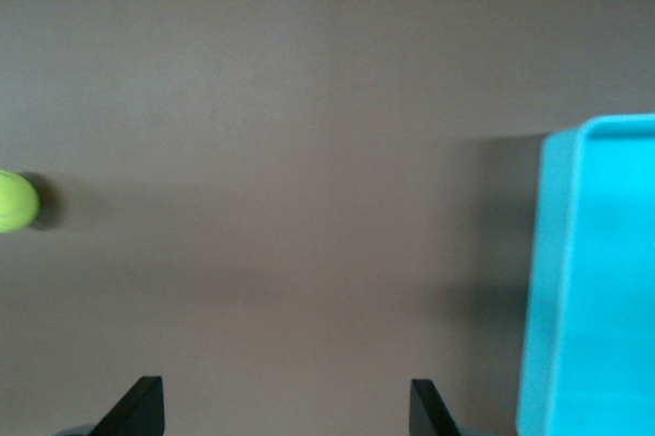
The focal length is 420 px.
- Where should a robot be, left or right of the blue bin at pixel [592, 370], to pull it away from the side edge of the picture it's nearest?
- Left.
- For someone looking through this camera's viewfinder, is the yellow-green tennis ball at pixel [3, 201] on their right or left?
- Left.
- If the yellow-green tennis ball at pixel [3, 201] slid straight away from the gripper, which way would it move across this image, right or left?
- Left.
